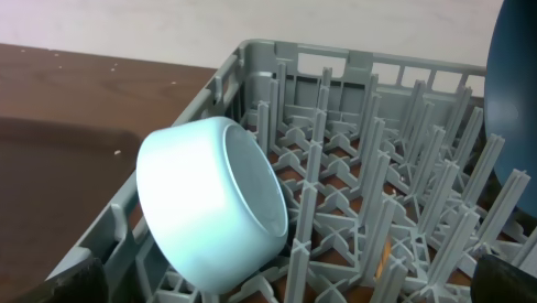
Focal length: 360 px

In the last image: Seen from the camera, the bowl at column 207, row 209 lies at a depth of 19.3 cm.
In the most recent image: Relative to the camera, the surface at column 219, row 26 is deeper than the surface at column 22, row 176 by 21.9 cm.
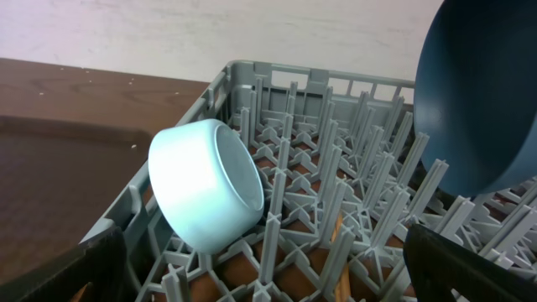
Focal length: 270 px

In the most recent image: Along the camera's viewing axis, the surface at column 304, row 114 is 48.2 cm out.
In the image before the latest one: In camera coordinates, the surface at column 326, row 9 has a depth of 54.5 cm.
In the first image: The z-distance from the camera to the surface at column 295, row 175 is 37.7 cm.
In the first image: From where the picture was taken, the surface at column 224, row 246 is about 19.7 cm away.
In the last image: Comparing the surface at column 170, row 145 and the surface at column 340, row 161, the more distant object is the surface at column 340, row 161.
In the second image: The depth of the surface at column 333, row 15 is 51.7 cm.
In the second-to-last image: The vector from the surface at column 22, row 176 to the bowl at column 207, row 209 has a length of 27.5 cm.
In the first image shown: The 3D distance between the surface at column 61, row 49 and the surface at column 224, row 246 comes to 62.0 cm.
